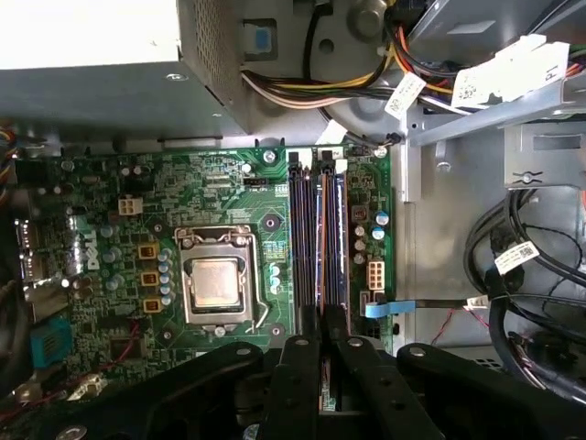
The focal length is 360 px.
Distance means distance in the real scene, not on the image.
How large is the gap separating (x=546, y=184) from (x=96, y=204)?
0.273 m

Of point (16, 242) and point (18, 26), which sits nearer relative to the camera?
point (18, 26)

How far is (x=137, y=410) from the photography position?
0.264 ft

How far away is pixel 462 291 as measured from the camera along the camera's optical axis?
265mm

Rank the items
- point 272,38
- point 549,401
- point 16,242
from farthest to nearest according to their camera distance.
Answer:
point 272,38 > point 16,242 > point 549,401

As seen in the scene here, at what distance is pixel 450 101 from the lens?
0.217 m

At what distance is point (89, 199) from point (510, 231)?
0.919 ft

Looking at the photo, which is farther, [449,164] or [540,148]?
[449,164]

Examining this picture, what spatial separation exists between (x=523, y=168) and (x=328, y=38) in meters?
0.143

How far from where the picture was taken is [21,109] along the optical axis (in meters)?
0.137

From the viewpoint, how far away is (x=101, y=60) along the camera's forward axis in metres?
0.092

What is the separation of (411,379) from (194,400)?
0.204 ft

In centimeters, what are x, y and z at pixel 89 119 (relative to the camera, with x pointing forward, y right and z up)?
(16.3, -9.3, 4.7)

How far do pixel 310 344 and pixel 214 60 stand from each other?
10.8cm

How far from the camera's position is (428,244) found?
10.25 inches

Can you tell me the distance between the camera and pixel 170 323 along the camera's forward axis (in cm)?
24.8

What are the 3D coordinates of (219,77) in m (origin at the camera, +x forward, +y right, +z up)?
(0.144, -0.030, 0.058)

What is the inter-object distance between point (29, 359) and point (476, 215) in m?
0.294

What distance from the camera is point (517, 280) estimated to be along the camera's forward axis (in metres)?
0.236

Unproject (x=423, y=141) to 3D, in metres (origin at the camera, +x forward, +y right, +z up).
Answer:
(0.212, 0.076, 0.048)

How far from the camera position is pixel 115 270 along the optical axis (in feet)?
0.800

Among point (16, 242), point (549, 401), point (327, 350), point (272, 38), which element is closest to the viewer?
point (549, 401)
